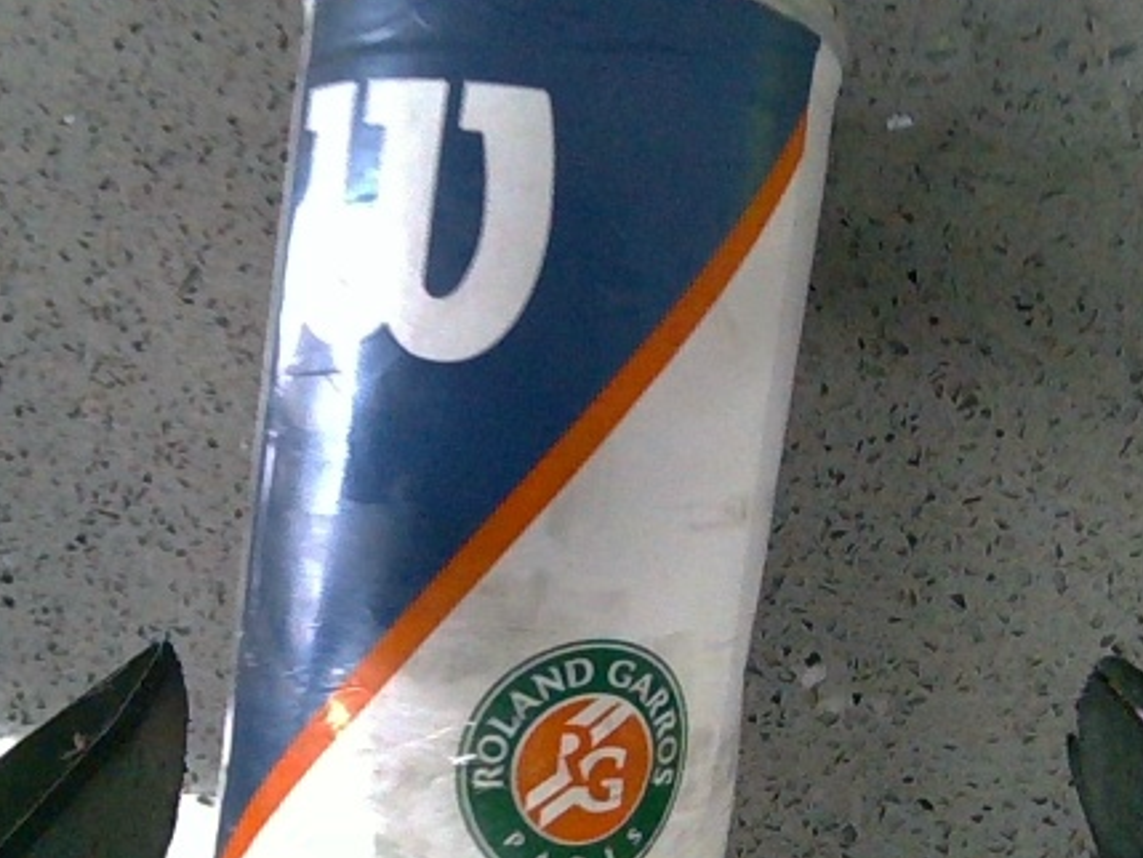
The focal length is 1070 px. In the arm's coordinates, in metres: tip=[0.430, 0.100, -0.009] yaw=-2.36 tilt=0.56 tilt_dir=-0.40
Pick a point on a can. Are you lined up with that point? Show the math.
Can: at (526, 539)
Going straight down, the gripper lands at: (632, 646)
Error right in the picture: about -0.011 m
Error up in the picture: about 0.011 m
Picture right, in the arm's axes = (cos(yaw), sin(yaw)) = (cos(-2.36), sin(-2.36)) = (-0.710, -0.704)
Picture up, in the arm's axes = (-sin(yaw), cos(yaw)) = (0.704, -0.710)
Move = error right * picture right + error up * picture up = -0.011 * (-0.710, -0.704) + 0.011 * (0.704, -0.710) = (0.016, 0.000) m
Goal = tip + move = (0.430, 0.100) + (0.016, 0.000) = (0.446, 0.100) m
Distance to move = sqrt(0.016^2 + 0.000^2) = 0.016 m
Lined up (within 0.02 m)? 0.016 < 0.02, so yes
